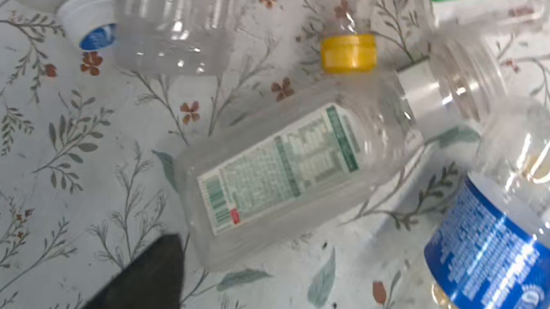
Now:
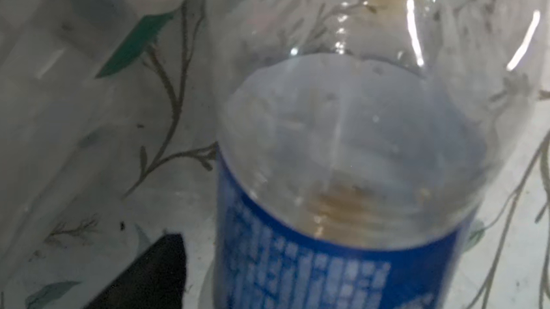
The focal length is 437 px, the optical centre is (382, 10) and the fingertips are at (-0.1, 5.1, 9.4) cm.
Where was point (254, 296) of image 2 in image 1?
[471, 251]
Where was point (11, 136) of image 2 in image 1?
[399, 149]
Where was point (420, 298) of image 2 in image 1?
[540, 290]
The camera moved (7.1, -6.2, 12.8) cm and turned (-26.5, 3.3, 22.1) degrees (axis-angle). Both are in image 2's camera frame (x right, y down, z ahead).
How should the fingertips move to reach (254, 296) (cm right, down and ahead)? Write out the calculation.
Same point in image 1: (471, 251)
Lens distortion: small
Without the rotation = (471, 251) rotated by (26.5, -3.3, -22.1) degrees = (475, -8)
Shift in y = -8 - 296 = -304 px
Pixels from centre = -8 - 10 = -18 px
Depth = (focal length * move down - pixels from centre * move ahead) / shift = (437 * (-6.2) - (-18) * 12.8) / (-304) = (-2709.4 - (-230.4)) / (-304) = -2479 / (-304) = 8.2 cm
Right of the camera ~ -2.4 cm
Down from the camera ~ 5.0 cm
Offset = (right, down, depth) - fingertips = (-2.4, 5.0, 8.2) - (-0.1, 5.1, 9.4) = (-2.3, -0.1, -1.2) cm
Is that point where the fingertips would close? maybe
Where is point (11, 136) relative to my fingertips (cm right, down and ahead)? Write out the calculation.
Same point in image 1: (399, 149)
Lens distortion: small
Without the rotation = (399, 149) rotated by (26.5, -3.3, -22.1) degrees = (385, -65)
Shift in x = 385 - 11 = 374 px
Pixels from centre = 385 - 382 = 3 px
Depth = (focal length * move right - pixels from centre * move ahead) / shift = (437 * 7.1 - 3 * 12.8) / 374 = (3102.7 - 38.4) / 374 = 3064.3 / 374 = 8.2 cm
Right of the camera ~ -7.0 cm
Down from the camera ~ 2.2 cm
Offset = (right, down, depth) - fingertips = (-7.0, 2.2, 8.2) - (-0.1, 5.1, 9.4) = (-6.9, -2.9, -1.2) cm
Is that point where the fingertips would close? no
